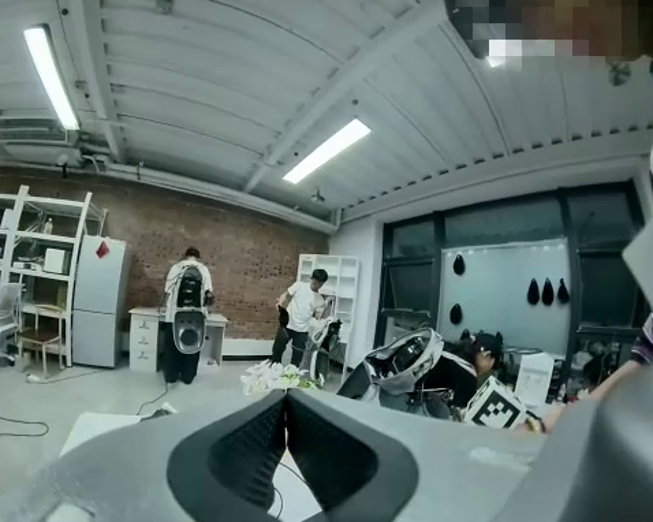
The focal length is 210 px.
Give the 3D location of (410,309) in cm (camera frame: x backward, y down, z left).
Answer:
(-311.7, 72.1, -131.3)

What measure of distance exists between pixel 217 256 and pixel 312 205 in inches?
78.98

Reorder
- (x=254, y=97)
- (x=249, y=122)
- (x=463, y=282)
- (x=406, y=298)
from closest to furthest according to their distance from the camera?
(x=254, y=97) < (x=249, y=122) < (x=463, y=282) < (x=406, y=298)

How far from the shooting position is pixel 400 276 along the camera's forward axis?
337.3 centimetres

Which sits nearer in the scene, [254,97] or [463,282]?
[254,97]

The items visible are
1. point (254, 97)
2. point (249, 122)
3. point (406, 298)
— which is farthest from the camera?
point (406, 298)

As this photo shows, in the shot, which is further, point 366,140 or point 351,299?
point 351,299

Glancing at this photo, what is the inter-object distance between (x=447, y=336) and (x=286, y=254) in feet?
9.416

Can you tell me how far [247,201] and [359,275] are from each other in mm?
2172

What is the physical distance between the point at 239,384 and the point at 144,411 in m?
1.184

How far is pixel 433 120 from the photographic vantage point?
183.6cm

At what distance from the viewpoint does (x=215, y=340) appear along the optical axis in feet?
8.093

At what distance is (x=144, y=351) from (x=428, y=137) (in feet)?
13.185

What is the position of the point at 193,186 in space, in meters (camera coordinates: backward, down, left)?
(-2.476, -1.106, 1.811)

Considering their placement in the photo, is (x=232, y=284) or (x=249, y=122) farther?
(x=232, y=284)

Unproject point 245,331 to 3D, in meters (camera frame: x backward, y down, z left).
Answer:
(-3.053, 1.146, 1.308)

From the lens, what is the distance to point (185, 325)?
1.653 metres

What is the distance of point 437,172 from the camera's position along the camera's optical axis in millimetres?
2641

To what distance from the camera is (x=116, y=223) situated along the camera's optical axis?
1.997 m

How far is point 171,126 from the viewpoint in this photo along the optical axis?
1.789 metres

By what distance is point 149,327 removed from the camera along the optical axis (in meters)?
1.767

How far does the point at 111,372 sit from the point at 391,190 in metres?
4.520

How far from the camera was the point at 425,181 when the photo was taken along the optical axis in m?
2.825
